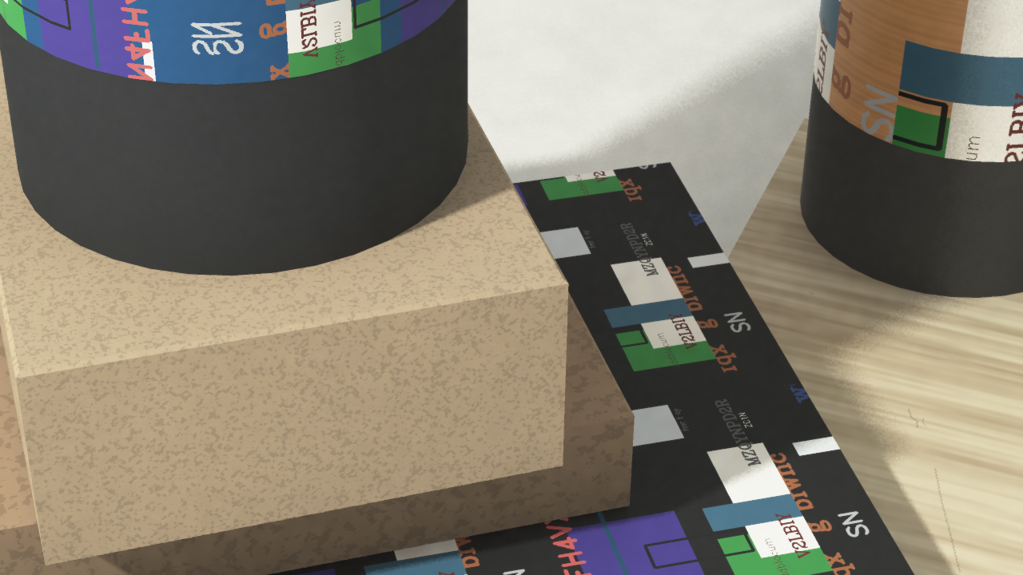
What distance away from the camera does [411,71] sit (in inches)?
15.13

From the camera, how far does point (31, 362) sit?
36.9 centimetres

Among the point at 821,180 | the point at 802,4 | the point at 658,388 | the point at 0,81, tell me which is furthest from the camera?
the point at 802,4

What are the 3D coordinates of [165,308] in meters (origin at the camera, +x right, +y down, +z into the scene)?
(-0.061, 0.004, 0.382)

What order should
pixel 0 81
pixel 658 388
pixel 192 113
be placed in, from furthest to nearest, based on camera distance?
pixel 658 388
pixel 0 81
pixel 192 113

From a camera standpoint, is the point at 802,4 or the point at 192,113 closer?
the point at 192,113

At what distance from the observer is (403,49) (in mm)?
380

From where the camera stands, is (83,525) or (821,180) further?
(821,180)

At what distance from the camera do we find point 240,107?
0.370 meters

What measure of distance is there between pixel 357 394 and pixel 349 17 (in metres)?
0.070

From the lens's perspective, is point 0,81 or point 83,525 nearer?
point 83,525

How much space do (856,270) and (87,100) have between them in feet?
0.771

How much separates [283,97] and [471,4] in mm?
296

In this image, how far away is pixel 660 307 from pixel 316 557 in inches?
4.53

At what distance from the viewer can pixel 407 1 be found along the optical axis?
37.5cm

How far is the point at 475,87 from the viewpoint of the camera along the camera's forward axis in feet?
2.034

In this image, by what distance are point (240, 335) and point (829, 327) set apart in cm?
19.4

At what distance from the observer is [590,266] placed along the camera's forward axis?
0.515 m

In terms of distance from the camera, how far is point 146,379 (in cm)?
37.5

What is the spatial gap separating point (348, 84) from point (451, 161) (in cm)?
4.0

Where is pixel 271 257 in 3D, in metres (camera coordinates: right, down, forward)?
(-0.043, -0.005, 0.389)

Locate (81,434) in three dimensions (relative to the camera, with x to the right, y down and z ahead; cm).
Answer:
(-7.5, 2.6, 37.8)

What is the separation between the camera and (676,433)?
1.527ft
